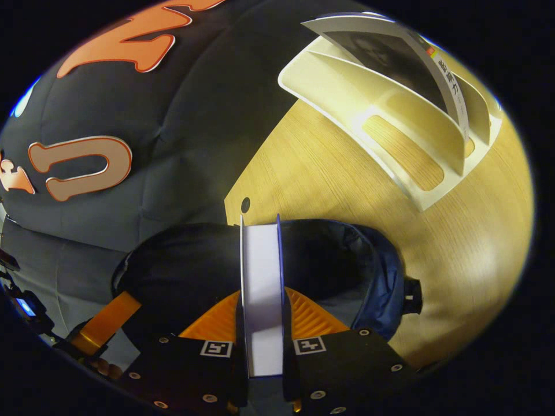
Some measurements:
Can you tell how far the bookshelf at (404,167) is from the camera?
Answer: Approximately 22.8 centimeters
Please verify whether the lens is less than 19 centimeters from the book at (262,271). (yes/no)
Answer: Yes
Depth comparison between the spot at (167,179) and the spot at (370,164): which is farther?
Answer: The spot at (167,179)
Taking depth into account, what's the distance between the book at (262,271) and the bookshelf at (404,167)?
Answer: Approximately 25.6 centimeters
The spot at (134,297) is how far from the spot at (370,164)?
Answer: Approximately 39.4 centimeters
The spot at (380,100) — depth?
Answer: Approximately 25.0 centimeters
